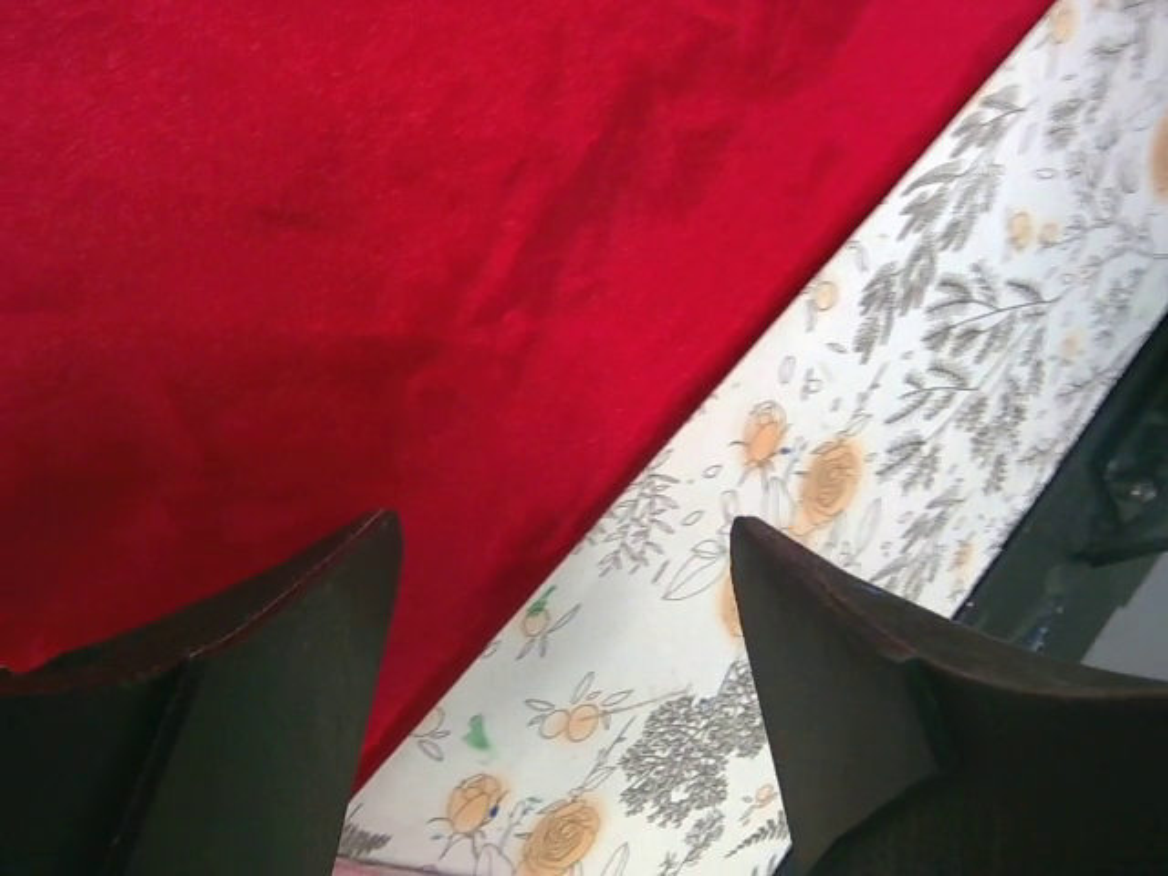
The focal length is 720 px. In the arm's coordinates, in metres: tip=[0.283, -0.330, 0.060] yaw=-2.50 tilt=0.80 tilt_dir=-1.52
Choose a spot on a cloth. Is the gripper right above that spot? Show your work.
Cloth: at (424, 260)
Where the gripper would land: (493, 486)
Offset right in the picture ≈ -0.016 m
Offset up in the picture ≈ 0.056 m
Picture right, in the arm's axes = (cos(yaw), sin(yaw)) = (cos(-2.50), sin(-2.50)) = (-0.801, -0.598)
Picture up, in the arm's axes = (-sin(yaw), cos(yaw)) = (0.598, -0.801)
Move = offset right * picture right + offset up * picture up = -0.016 * (-0.801, -0.598) + 0.056 * (0.598, -0.801) = (0.046, -0.035) m
New position = tip + move = (0.283, -0.330) + (0.046, -0.035) = (0.329, -0.365) m
Distance to move = sqrt(0.046^2 + (-0.035)^2) = 0.058 m
Lined up (within 0.02 m)? 0.058 >= 0.02, so no
